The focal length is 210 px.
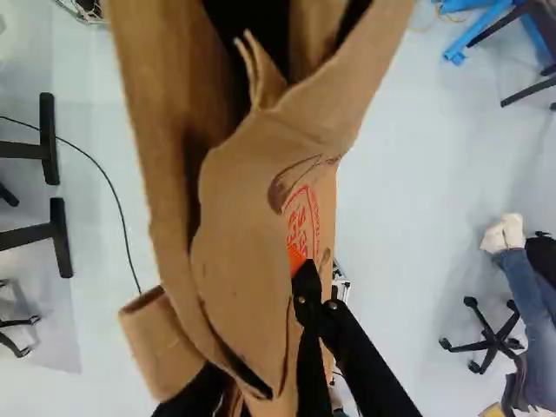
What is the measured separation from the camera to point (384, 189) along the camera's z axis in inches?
53.77

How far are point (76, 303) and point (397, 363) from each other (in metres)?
2.523

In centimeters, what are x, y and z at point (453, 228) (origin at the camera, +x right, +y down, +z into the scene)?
(116.4, 7.7, 140.5)

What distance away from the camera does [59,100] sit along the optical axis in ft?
4.232

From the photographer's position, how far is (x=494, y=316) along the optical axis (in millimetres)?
1517

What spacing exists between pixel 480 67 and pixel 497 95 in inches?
8.16

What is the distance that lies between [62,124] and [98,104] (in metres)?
0.299

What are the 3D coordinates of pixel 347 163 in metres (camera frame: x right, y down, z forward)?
(0.404, -0.342, 1.335)

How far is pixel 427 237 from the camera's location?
1421mm

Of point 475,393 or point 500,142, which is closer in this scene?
point 500,142

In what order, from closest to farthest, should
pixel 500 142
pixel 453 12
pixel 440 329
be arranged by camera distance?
pixel 453 12 → pixel 500 142 → pixel 440 329

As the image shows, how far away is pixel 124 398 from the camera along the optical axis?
5.591 ft

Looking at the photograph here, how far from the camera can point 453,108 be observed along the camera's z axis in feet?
4.154

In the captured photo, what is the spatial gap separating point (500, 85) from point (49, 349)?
3.832 m

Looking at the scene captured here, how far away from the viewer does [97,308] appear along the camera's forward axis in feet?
5.099

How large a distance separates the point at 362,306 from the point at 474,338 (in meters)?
0.941

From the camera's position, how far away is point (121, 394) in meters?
1.698

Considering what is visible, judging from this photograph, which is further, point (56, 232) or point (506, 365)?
point (506, 365)

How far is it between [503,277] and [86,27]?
3218mm

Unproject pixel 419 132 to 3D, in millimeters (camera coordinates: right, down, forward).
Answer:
(852, -532, 1296)

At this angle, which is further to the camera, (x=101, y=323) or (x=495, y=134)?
(x=101, y=323)

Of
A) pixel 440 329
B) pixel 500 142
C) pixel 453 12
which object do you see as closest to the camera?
pixel 453 12

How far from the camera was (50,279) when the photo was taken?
59.85 inches
